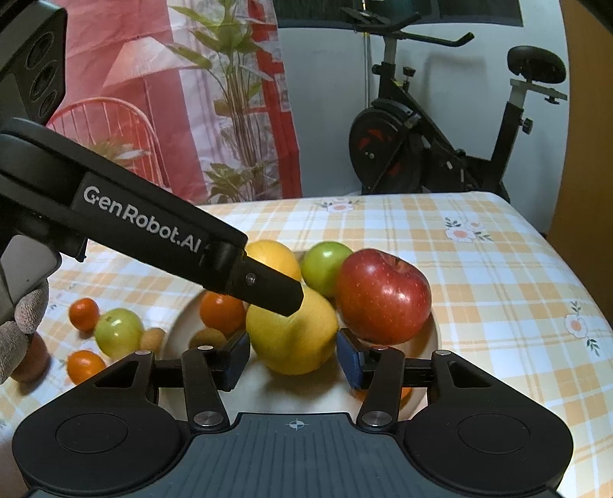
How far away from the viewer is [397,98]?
1.00m

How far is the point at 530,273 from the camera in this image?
22.1 centimetres

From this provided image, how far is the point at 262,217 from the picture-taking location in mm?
411

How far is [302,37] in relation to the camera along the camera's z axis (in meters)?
1.08

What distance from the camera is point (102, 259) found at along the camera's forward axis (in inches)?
15.39

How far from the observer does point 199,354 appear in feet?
0.30

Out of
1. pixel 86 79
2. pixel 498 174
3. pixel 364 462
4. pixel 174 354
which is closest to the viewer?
pixel 364 462

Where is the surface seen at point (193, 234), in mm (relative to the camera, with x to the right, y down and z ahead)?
(-27, -9, 74)

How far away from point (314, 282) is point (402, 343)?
82 millimetres

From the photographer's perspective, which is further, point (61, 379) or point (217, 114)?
point (217, 114)

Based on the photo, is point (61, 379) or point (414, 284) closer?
point (414, 284)

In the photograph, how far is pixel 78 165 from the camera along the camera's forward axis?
0.160 ft

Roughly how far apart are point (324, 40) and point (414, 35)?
1.617ft

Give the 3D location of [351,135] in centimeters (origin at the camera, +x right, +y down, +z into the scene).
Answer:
(29.6, -67.9, 133.4)

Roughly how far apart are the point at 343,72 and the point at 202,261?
63.27 inches

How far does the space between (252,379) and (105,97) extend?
77.9 centimetres

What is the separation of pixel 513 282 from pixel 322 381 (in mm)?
208

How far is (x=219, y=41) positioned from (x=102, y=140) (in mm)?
462

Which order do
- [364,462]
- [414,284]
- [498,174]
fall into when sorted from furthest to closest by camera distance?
[498,174] → [414,284] → [364,462]

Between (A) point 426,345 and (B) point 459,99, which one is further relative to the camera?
(B) point 459,99

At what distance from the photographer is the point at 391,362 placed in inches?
3.39

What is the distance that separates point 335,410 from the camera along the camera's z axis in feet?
0.52

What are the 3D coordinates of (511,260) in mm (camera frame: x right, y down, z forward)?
(235, -8, 244)
